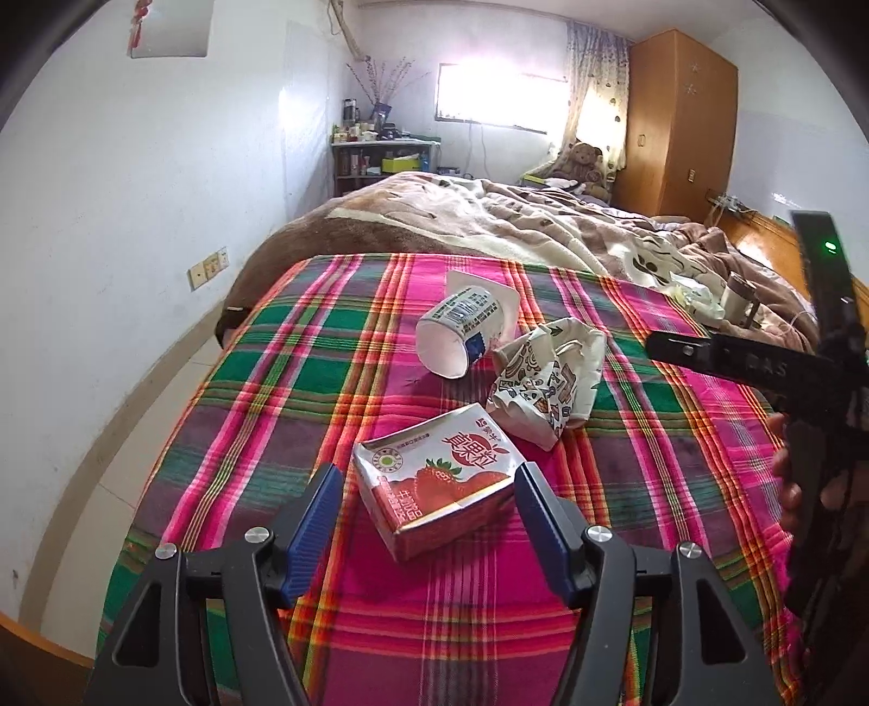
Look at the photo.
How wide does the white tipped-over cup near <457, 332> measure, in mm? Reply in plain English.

The span of the white tipped-over cup near <457, 332> from edge to edge is 44 millimetres.

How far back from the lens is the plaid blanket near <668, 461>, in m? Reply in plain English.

Looking through the camera, the plaid blanket near <668, 461> is about 0.187 metres away.

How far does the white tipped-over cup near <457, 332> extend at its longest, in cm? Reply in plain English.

The object referred to as the white tipped-over cup near <457, 332> is roughly 6.9 centimetres long.

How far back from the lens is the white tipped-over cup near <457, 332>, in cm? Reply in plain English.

In this image, the depth of the white tipped-over cup near <457, 332> is roughly 20.1 centimetres.

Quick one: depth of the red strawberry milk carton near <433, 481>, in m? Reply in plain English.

The camera is separated from the red strawberry milk carton near <433, 481> by 0.138 metres.

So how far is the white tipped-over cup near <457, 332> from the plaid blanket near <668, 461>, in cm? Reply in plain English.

Straight-line distance, the white tipped-over cup near <457, 332> to the plaid blanket near <668, 461>: 17.5 centimetres.

